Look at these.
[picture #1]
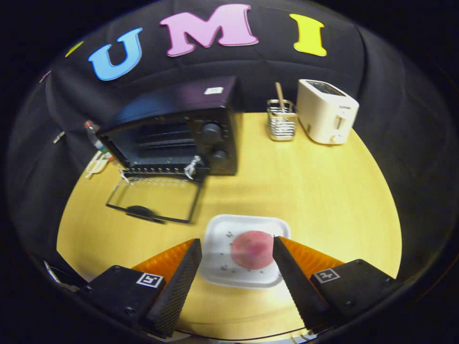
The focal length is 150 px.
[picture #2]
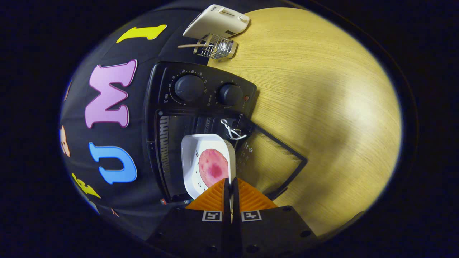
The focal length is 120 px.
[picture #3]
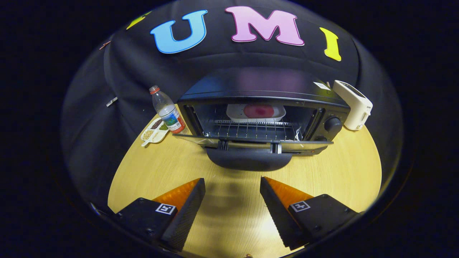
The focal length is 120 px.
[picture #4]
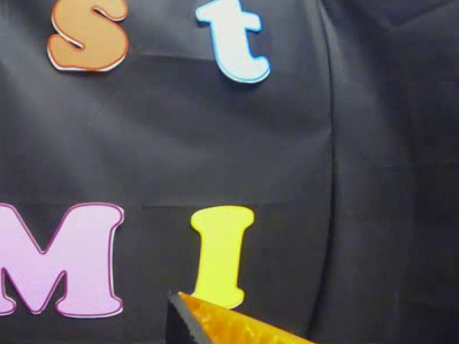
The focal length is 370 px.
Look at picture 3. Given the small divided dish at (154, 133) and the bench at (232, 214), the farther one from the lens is the small divided dish.
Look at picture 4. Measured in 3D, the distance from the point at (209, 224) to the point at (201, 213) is 0.038 m.
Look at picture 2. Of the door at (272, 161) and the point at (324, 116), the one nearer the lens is the point at (324, 116).
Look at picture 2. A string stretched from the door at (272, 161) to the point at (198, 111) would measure 0.156 m.
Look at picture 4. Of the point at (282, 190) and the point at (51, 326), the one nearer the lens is the point at (51, 326).
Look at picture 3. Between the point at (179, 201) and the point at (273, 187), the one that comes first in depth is the point at (179, 201).
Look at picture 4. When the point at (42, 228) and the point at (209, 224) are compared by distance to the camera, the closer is the point at (42, 228).
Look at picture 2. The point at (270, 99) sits 0.201 m from the camera.
